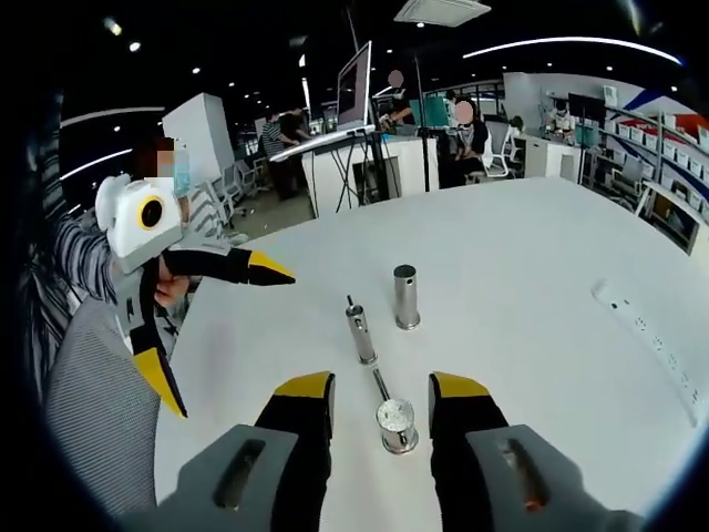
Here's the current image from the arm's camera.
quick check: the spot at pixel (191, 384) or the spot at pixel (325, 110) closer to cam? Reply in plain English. The spot at pixel (191, 384) sits closer.
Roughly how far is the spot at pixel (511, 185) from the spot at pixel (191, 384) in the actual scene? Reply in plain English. Roughly 0.817 meters in a straight line.
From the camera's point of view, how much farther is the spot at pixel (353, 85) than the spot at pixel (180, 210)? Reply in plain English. Just about 0.360 meters.
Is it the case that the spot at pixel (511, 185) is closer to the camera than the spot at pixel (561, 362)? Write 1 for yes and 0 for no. 0
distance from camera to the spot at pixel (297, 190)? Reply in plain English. Its depth is about 3.660 meters.
